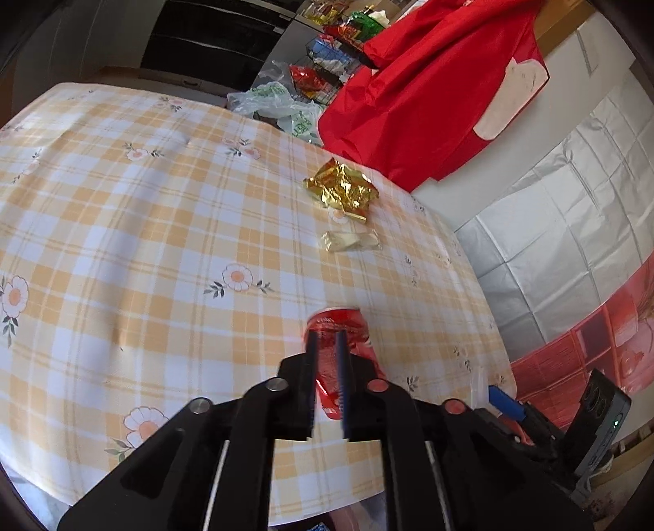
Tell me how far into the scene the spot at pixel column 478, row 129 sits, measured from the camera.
roughly 0.43 m
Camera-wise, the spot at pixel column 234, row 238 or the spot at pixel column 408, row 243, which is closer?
the spot at pixel column 234, row 238
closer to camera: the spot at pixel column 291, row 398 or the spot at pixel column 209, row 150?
the spot at pixel column 291, row 398
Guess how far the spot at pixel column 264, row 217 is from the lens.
roughly 0.30 m
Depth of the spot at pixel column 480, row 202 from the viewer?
roughly 0.70 m
